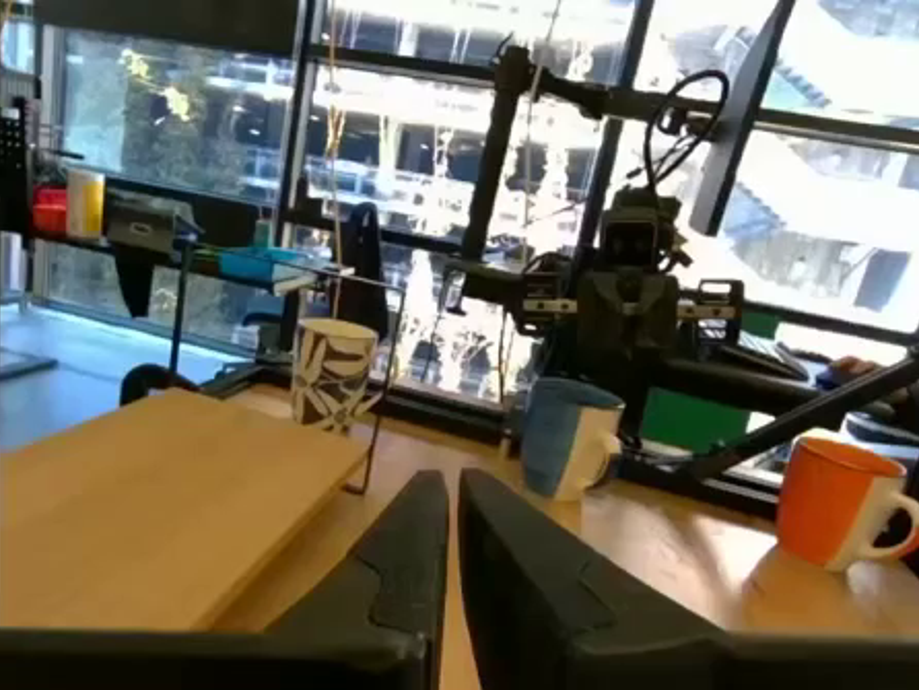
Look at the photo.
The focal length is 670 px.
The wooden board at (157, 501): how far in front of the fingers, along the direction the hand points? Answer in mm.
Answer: Around 270 millimetres to go.
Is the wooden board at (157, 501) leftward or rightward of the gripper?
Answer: Left, as far as I can tell.
